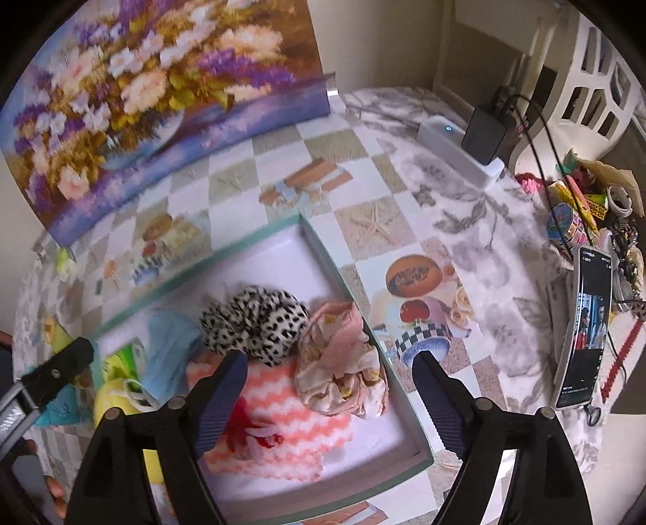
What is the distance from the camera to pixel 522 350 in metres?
0.175

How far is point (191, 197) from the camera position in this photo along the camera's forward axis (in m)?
0.270

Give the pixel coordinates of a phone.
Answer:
(582, 323)

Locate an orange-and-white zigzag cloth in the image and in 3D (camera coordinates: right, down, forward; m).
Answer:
(307,420), at (-0.014, 0.098, 0.159)

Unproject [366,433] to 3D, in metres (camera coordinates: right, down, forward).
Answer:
(0.031, 0.117, 0.168)

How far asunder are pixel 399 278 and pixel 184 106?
34.8cm

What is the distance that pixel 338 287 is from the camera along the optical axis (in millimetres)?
200

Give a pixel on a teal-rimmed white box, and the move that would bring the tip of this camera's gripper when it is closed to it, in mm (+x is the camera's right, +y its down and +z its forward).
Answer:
[259,238], offset (-62, -77, 83)

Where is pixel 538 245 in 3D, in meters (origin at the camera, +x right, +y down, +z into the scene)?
(0.247, -0.045, 0.209)

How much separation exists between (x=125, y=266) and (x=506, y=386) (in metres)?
0.452

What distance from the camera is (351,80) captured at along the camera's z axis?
0.316m

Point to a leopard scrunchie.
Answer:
(254,319)

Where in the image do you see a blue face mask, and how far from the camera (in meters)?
(166, 351), 0.173 meters

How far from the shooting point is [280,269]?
22.2cm

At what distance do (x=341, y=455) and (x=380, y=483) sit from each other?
0.129ft

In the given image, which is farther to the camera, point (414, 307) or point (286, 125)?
point (286, 125)

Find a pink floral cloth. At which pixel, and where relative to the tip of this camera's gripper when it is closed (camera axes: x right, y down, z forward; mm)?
[343, 364], offset (10, 15, 25)

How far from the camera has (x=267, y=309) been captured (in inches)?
6.73

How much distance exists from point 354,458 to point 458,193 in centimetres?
28.3

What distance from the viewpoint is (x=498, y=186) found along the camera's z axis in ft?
0.788

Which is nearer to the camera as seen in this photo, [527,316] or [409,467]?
[409,467]

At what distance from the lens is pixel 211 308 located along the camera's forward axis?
18.6cm

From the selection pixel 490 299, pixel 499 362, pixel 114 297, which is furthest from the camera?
pixel 114 297
